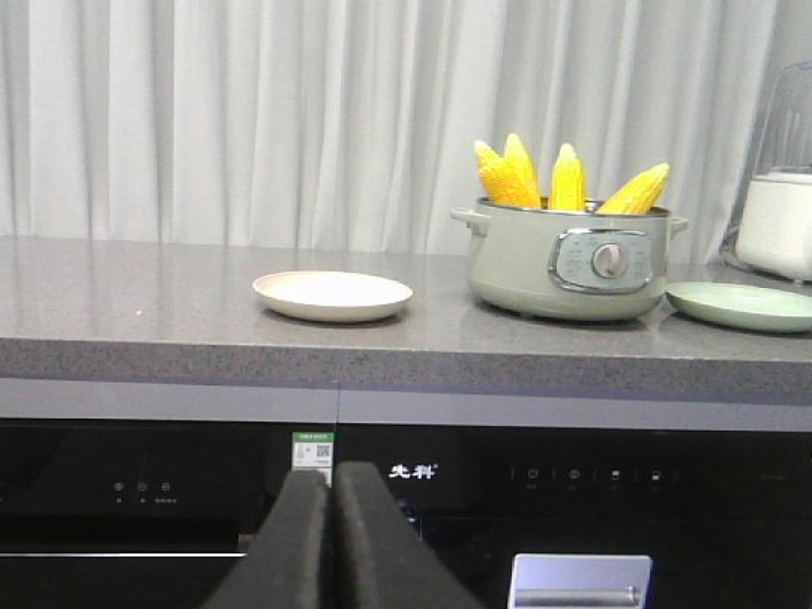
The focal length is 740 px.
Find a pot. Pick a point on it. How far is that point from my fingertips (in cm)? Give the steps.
Where the fingertips would meet: pixel (333, 511), depth ≈ 12.0 cm
Pot: pixel (550, 263), depth ≈ 86.0 cm
Forward = object depth - fingertip depth = 86.0 - 12.0 = 74.0 cm
Right of the fingertips ≈ 25.1 cm
Down from the fingertips ≈ -10.3 cm
Straight-line distance = sqrt(forward^2 + right^2 + down^2) = sqrt(74.0^2 + 25.1^2 + (-10.3)^2) = 78.8 cm
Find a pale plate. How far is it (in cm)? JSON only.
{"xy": [770, 314], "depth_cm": 88.6}
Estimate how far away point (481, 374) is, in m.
0.775
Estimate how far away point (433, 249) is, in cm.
138.0
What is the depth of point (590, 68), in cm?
132.9
